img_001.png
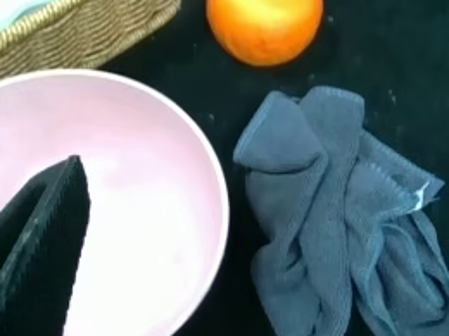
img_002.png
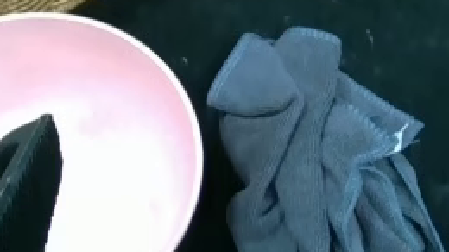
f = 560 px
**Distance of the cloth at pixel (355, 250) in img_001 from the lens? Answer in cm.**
26.0

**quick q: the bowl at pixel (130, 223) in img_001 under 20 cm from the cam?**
no

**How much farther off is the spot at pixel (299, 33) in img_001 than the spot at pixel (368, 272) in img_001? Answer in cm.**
9.3

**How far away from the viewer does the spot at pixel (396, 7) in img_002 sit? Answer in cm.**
37.4

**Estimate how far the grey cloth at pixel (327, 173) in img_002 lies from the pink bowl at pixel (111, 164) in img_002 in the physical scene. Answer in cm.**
11.4

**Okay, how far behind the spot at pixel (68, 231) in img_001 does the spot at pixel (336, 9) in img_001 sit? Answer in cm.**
28.6

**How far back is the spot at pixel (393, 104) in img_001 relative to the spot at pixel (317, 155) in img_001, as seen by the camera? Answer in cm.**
7.5

